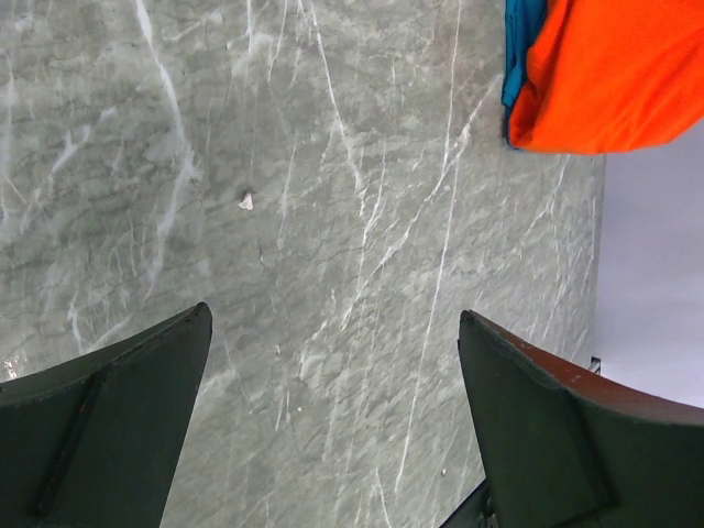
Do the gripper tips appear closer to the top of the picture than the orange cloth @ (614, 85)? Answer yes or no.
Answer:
no
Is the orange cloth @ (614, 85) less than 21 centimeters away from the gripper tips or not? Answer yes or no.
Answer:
no
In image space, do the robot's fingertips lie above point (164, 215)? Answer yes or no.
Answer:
no
